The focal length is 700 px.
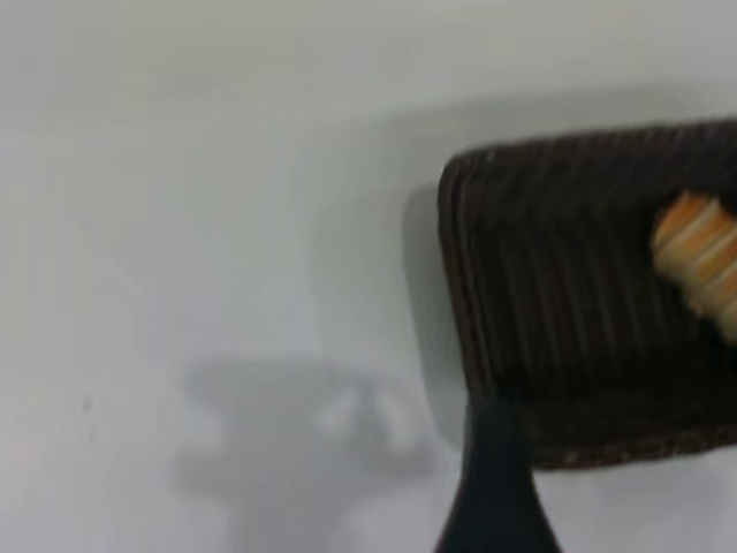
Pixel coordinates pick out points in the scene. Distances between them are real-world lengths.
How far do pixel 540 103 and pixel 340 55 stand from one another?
0.158 m

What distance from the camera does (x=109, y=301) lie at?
0.488 m

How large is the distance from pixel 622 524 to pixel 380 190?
0.958ft

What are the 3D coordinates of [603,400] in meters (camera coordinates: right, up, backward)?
(0.153, -0.078, -0.478)

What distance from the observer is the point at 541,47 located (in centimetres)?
55.4

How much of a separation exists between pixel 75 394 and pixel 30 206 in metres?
0.135

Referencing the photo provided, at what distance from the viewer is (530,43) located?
1.817 feet

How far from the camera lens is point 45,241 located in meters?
0.491

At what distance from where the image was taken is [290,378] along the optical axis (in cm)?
49.1

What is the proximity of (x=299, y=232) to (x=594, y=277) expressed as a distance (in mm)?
216

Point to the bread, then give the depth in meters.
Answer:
(696,259), 0.483 meters

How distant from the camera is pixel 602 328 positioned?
50.6 cm

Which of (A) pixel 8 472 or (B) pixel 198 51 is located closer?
(A) pixel 8 472

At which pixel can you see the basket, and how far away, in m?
[553, 346], 0.500 m

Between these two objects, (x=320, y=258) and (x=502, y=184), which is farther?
(x=320, y=258)

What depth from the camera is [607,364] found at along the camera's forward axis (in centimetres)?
50.1

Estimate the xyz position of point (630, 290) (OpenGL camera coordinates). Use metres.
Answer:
(0.184, -0.004, -0.513)

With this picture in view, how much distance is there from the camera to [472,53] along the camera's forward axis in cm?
54.8
